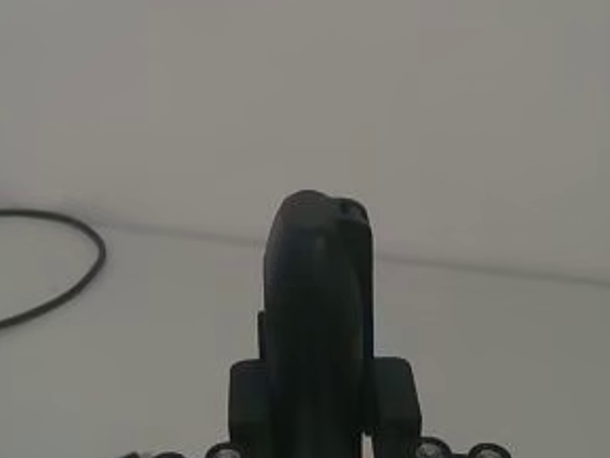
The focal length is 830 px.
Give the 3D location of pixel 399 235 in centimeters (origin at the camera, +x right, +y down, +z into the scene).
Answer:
(6.7, 0.4, 59.0)

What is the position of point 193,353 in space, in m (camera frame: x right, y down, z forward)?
(-0.067, 0.075, 0.497)

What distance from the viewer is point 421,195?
572 millimetres

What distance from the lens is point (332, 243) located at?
153 millimetres

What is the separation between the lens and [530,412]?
461mm

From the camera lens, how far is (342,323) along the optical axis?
15.6cm

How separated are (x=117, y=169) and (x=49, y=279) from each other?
100 mm

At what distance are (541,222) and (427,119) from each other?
0.352 ft

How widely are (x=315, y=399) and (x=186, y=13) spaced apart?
0.421 metres

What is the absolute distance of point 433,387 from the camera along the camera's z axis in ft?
1.559

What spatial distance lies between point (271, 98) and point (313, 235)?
1.357 ft

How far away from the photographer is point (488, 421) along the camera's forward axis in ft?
1.487

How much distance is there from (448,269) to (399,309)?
2.46 inches

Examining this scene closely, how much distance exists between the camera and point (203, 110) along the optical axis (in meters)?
0.569

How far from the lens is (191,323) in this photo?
52.2 centimetres

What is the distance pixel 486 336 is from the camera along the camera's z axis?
1.700 feet

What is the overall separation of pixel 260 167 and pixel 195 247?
2.99 inches

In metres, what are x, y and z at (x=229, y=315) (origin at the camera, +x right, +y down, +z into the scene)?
(-0.049, 0.055, 0.532)
